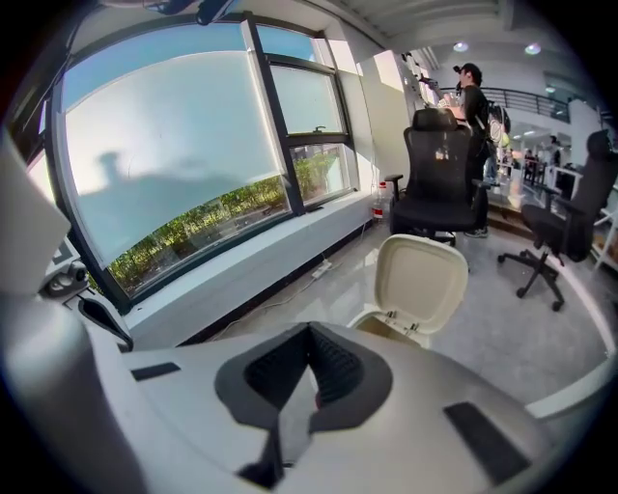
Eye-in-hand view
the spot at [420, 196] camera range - 92.9 centimetres
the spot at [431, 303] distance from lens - 25.2 centimetres
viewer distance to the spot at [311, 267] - 121.1 centimetres
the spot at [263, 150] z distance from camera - 100.7 centimetres
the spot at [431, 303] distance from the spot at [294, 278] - 96.6 centimetres
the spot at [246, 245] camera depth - 100.6 centimetres
